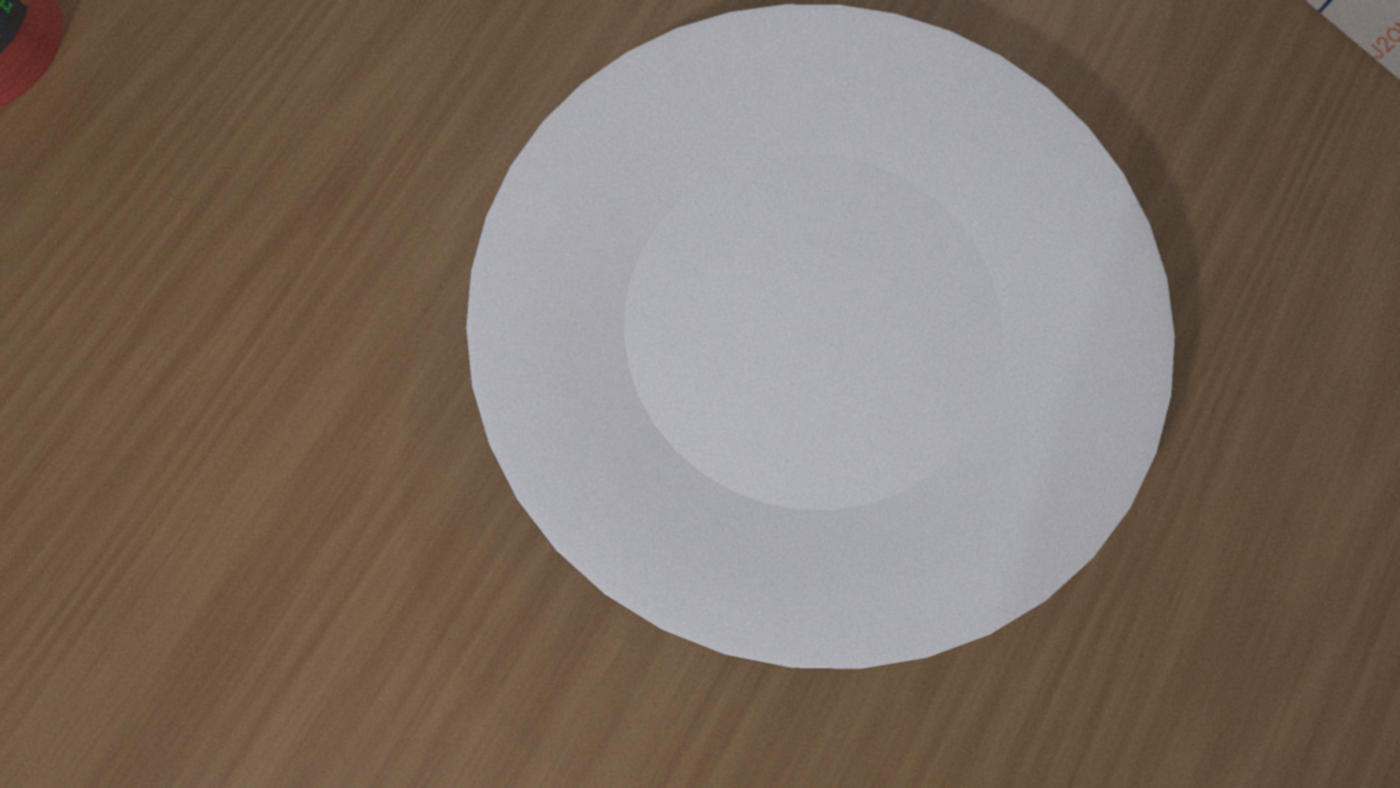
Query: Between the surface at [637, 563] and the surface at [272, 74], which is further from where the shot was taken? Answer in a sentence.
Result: The surface at [272, 74] is the more distant one.
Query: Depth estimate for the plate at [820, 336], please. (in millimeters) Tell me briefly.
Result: Estimated at 262 mm.
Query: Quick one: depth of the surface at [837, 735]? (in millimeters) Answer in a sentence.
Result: The surface at [837, 735] sits about 237 mm away.
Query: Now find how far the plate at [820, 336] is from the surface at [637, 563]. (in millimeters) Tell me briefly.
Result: About 81 mm.
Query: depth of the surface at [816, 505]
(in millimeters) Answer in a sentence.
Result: It's roughly 249 mm from the lens.
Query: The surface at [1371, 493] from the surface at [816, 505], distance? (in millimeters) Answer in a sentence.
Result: It's about 149 mm.
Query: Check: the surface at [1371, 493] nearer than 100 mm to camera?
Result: No.
